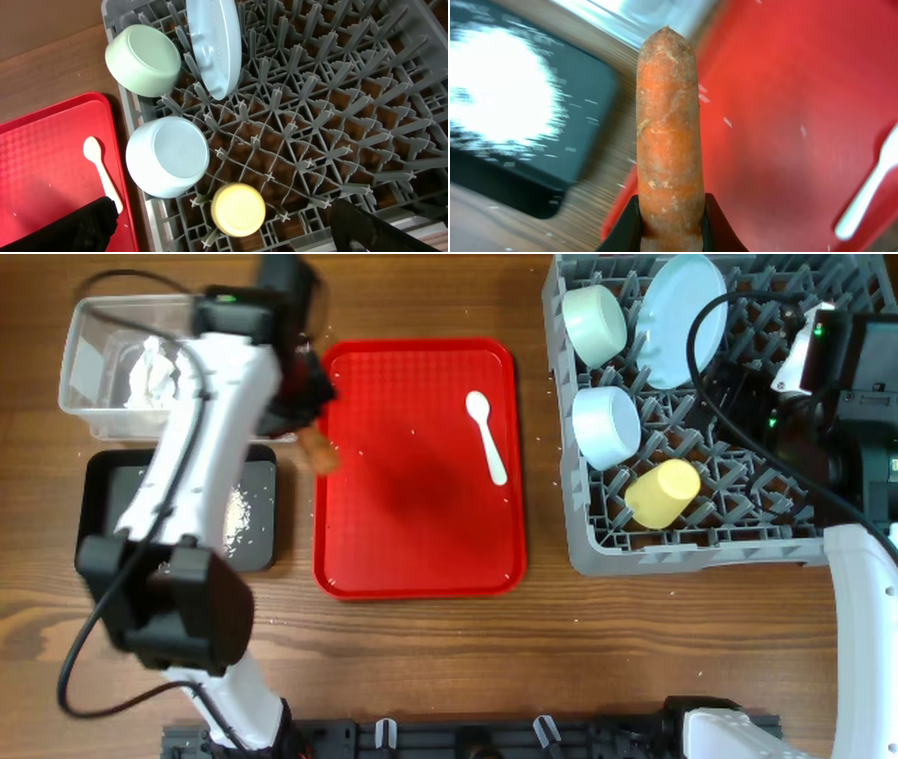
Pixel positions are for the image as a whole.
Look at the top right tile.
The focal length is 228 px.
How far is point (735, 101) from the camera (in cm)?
24.1
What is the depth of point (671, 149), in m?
0.075
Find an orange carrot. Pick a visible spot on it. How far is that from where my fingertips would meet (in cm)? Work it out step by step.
Where the fingertips would meet: pixel (672, 207), depth ≈ 9.5 cm
Orange carrot: pixel (668, 133), depth ≈ 7.5 cm
Forward = object depth - fingertip depth = 7.5 - 9.5 = -2.0 cm
Right of the fingertips ≈ -0.1 cm
Down from the fingertips ≈ -3.2 cm
Total distance = sqrt(forward^2 + right^2 + down^2) = sqrt((-2.0)^2 + (-0.1)^2 + (-3.2)^2) = 3.8 cm
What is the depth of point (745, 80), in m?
0.234
